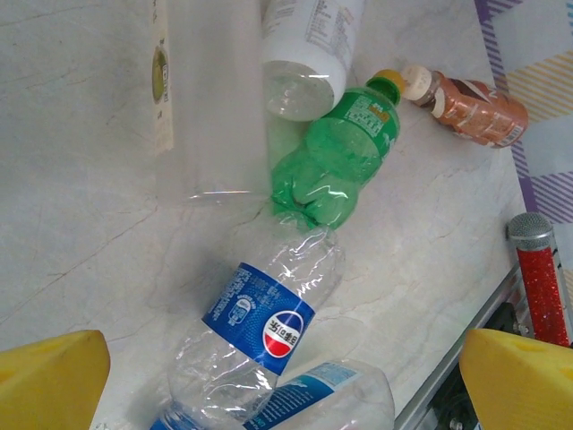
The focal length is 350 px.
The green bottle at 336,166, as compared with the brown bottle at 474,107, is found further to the left in the image.
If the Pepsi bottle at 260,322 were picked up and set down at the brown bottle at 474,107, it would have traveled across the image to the right.
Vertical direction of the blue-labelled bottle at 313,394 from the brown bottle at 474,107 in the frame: down
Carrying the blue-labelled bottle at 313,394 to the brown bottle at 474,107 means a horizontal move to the right in the frame.
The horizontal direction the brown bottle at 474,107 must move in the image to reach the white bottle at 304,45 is left.
